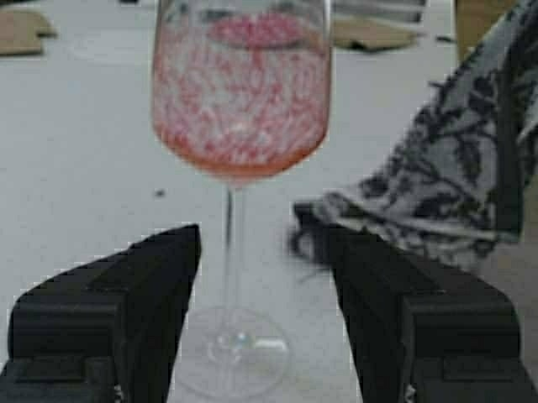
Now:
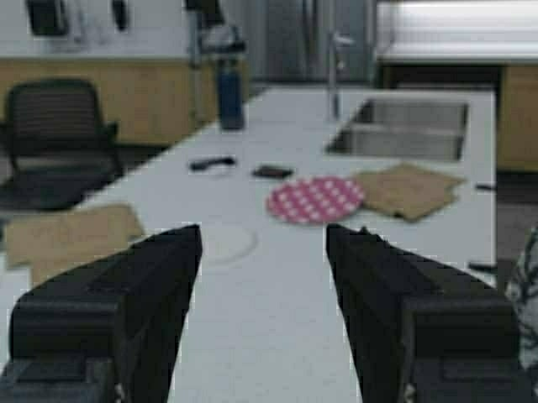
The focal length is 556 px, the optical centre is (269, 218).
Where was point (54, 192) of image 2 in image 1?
out of view
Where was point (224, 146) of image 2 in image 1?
out of view
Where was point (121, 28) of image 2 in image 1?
out of view
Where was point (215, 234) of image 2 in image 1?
[143, 39]
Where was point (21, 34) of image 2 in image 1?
out of view
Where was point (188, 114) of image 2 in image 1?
hidden
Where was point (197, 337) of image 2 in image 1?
[111, 105]
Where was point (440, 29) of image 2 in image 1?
out of view
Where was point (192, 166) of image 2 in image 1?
out of view
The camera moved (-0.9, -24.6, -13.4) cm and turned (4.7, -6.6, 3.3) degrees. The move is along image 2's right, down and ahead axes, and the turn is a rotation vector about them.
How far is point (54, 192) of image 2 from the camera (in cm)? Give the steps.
Match in image 1: out of view, so can't triangulate
Depth ≈ 215.5 cm
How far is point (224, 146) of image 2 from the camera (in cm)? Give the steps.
Match in image 1: out of view, so can't triangulate
Depth ≈ 166.9 cm
